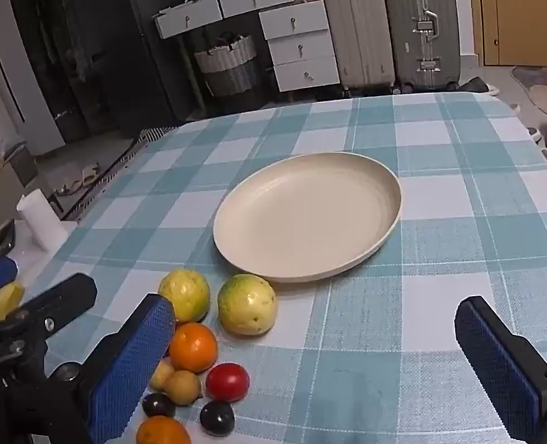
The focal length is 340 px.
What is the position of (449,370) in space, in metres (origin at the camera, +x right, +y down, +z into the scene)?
(0.119, 0.106, 0.198)

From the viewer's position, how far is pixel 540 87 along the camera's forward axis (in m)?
1.368

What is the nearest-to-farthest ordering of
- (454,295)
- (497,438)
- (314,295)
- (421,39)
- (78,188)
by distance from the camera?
1. (497,438)
2. (454,295)
3. (314,295)
4. (421,39)
5. (78,188)

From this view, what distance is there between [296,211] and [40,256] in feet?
2.153

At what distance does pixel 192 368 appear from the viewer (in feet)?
0.796

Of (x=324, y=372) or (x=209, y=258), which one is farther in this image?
(x=209, y=258)

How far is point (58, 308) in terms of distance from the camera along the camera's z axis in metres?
0.132

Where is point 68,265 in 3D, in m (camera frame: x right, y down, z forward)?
(-0.301, 0.065, 0.432)

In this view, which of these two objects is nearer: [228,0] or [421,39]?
[421,39]

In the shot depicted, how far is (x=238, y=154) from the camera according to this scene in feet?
1.757

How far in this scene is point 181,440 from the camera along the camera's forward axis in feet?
0.636

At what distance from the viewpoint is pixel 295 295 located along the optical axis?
0.965ft

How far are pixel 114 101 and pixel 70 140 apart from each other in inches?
34.64

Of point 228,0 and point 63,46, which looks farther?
point 63,46

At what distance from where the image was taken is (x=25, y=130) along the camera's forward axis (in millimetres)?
2595

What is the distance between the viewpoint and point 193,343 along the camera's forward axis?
0.806 ft

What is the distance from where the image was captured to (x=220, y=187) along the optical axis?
47.2 cm

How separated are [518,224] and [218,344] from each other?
30.0 centimetres

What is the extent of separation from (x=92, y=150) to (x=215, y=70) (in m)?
1.263

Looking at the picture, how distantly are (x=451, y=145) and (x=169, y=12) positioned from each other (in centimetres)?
180.8

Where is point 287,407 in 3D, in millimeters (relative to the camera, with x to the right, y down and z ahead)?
(7, 132, 217)

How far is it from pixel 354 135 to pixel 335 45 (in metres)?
1.329

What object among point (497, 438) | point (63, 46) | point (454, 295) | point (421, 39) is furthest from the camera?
point (63, 46)
